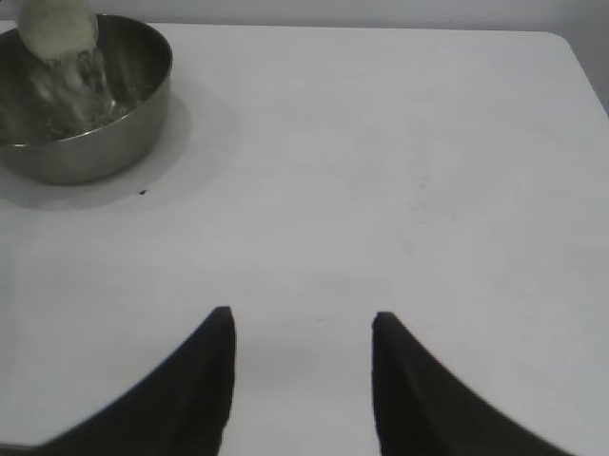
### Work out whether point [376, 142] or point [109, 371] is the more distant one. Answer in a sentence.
Point [376, 142] is the more distant one.

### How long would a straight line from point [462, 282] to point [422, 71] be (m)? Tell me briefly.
About 0.270 m apart.

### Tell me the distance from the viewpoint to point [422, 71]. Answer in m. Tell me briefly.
Approximately 0.541 m.

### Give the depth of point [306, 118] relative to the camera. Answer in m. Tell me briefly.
About 0.493 m from the camera.

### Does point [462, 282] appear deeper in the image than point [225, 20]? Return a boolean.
false

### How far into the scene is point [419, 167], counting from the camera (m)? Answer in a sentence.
Point [419, 167] sits about 0.447 m away.

